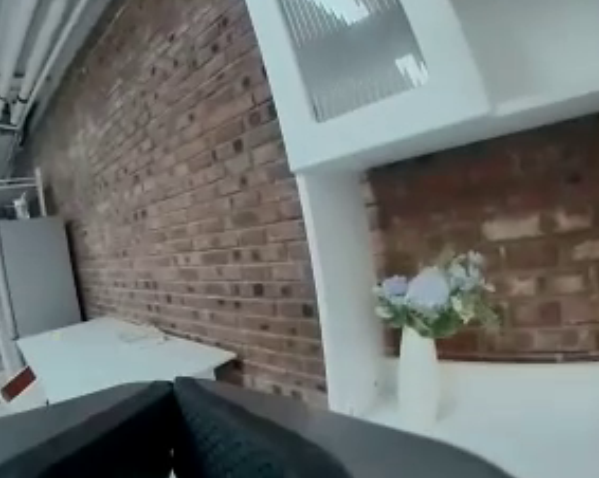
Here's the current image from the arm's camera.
Q: What depth would a depth sensor at the camera report for the spot at (x=134, y=237)? No need to be exact.
A: Roughly 5 ft.
Q: I need to know if the spot at (x=32, y=157) is closer than 5.7 ft to the camera.
A: Nope
Q: Give an estimate of the distance between the spot at (x=32, y=157) and the spot at (x=11, y=316). No need to be exact.
A: Roughly 6 ft.
Q: Tell me the distance from the viewpoint to the spot at (x=11, y=316). No need to be exact.
A: 5 ft.
Q: Depth estimate for the spot at (x=291, y=237), please. No need to be exact.
A: Approximately 3 ft.
Q: Which is farther from the spot the photo was taken from, the spot at (x=407, y=216) or the spot at (x=147, y=269)?
A: The spot at (x=147, y=269) is farther.
